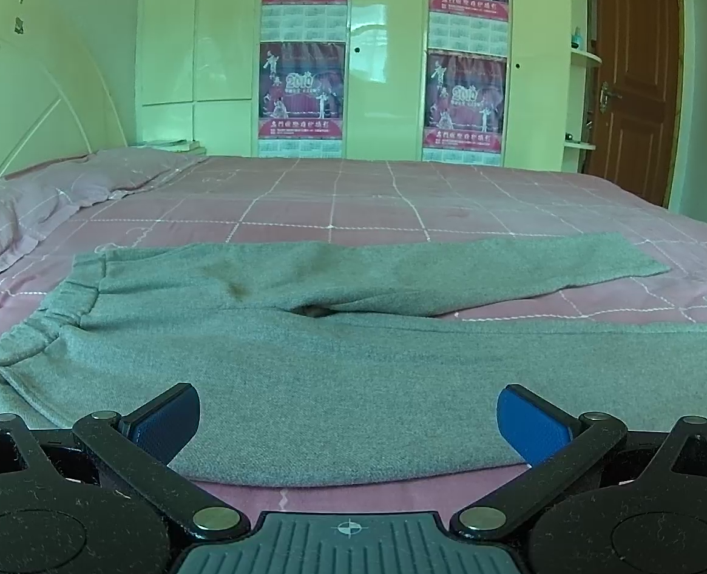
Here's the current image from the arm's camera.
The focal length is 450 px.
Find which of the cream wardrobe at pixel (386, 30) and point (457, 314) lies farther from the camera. the cream wardrobe at pixel (386, 30)
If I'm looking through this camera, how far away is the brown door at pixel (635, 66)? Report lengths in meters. 2.09 m
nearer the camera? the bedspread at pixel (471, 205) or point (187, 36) the bedspread at pixel (471, 205)
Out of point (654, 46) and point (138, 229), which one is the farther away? point (654, 46)
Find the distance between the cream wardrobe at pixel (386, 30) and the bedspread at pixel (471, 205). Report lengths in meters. 1.25 m
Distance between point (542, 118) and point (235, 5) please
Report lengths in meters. 1.44 m
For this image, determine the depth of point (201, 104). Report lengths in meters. 1.79 m
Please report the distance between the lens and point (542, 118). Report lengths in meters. 1.87 m
